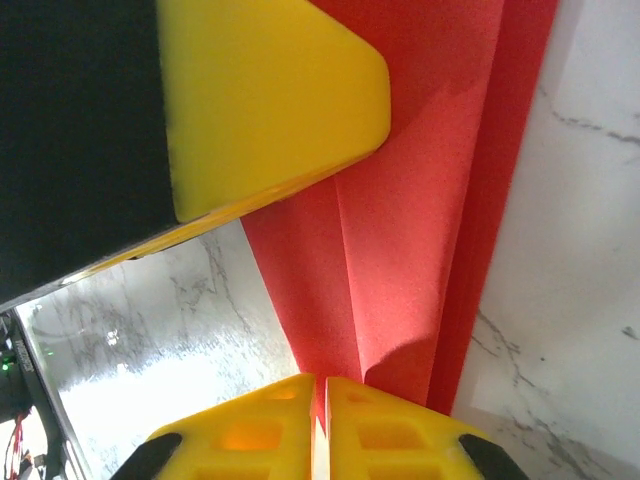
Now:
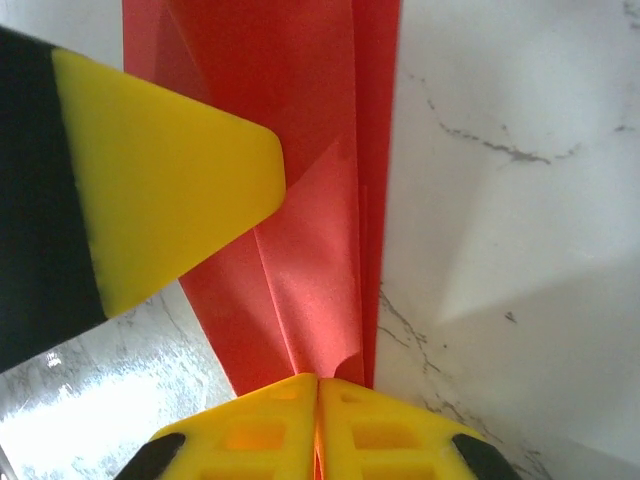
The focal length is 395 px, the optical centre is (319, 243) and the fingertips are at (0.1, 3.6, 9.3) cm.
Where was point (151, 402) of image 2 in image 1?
[209, 389]
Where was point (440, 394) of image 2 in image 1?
[532, 411]
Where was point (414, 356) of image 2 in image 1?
[504, 367]
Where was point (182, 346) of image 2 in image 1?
[244, 336]
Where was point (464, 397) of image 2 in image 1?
[562, 417]
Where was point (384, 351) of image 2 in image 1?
[468, 359]
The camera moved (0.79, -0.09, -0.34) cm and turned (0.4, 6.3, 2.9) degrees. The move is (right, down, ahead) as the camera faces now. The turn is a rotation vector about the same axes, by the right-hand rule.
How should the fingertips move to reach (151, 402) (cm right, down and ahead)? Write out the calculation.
Same point in image 1: (209, 389)
Lens distortion: small
Without the rotation = (209, 389) rotated by (-0.4, -6.3, -2.9) degrees = (168, 404)
Disparity in x = 168 - 151 = 17 px
Pixels from centre = 168 - 319 = -151 px
Depth = (focal length * move right - pixels from centre * move ahead) / disparity = (395 * 0.79 - (-151) * (-0.34)) / 17 = (312.05 - 51.34) / 17 = 260.71 / 17 = 15.3 cm
Right of the camera = (x - centre x) * depth / focal length = (151 - 319) * 15.3 / 395 = -6.5 cm
Down from the camera = (y - centre y) * depth / focal length = (402 - 243) * 15.3 / 395 = 6.2 cm
Offset = (right, down, depth) - fingertips = (-6.5, 6.2, 15.3) - (0.1, 3.6, 9.3) = (-6.6, 2.6, 6.0) cm
Between the fingers? no
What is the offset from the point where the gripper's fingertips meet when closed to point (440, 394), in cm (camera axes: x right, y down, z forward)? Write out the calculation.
Same point in image 1: (532, 411)
Lens distortion: small
Without the rotation = (532, 411) rotated by (-0.4, -6.3, -2.9) degrees = (487, 396)
Disparity in x = 487 - 440 = 47 px
Pixels from centre = 487 - 319 = 168 px
Depth = (focal length * move right - pixels from centre * move ahead) / disparity = (395 * 0.79 - 168 * (-0.34)) / 47 = (312.05 - (-57.12)) / 47 = 369.17 / 47 = 7.9 cm
Right of the camera = (x - centre x) * depth / focal length = (440 - 319) * 7.9 / 395 = 2.4 cm
Down from the camera = (y - centre y) * depth / focal length = (394 - 243) * 7.9 / 395 = 3.0 cm
Offset = (right, down, depth) - fingertips = (2.4, 3.0, 7.9) - (0.1, 3.6, 9.3) = (2.3, -0.6, -1.4) cm
Between the fingers? maybe
